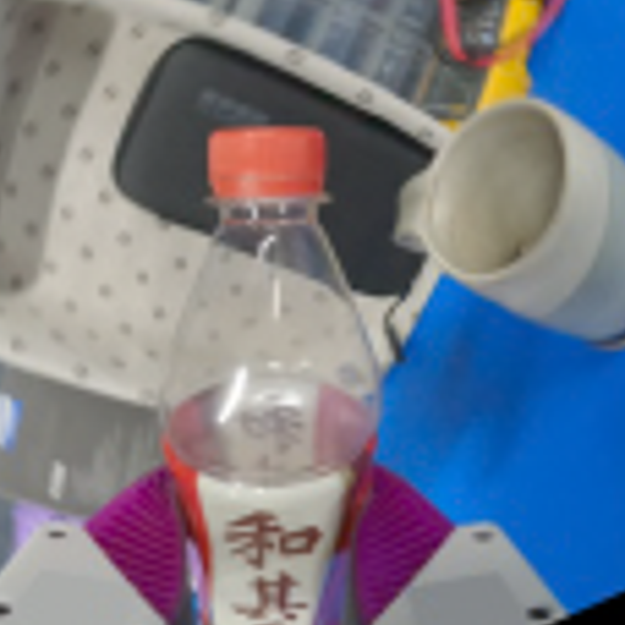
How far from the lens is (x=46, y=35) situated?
0.815 feet

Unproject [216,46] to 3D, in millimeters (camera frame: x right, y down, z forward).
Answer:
(-50, -144, 228)

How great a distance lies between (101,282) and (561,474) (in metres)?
0.336

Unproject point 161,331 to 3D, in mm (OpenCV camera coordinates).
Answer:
(-123, 17, 379)

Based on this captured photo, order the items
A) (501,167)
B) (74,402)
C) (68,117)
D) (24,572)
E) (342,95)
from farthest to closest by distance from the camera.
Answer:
1. (74,402)
2. (68,117)
3. (342,95)
4. (501,167)
5. (24,572)

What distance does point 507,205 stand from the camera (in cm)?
19.5

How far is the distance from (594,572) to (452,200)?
0.184 meters

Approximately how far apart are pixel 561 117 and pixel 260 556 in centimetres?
15.8

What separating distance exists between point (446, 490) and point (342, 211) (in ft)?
0.603

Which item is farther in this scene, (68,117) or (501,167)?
(68,117)

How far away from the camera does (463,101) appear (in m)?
0.285

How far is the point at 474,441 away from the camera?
26.4 centimetres

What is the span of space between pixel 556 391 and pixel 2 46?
14.77 inches

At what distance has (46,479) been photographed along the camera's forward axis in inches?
13.88

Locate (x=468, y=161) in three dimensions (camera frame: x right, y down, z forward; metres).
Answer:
(0.066, -0.061, 0.185)

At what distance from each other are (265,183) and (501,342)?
0.709ft

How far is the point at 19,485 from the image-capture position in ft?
1.125

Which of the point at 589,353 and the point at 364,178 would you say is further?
the point at 364,178

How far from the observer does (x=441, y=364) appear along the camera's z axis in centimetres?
31.2

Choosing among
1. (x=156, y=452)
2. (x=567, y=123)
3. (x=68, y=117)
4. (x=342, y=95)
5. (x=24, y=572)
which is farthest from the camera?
(x=156, y=452)

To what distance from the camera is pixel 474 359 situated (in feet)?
0.937

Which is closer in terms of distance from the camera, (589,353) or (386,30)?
(589,353)

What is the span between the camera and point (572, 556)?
0.582 feet
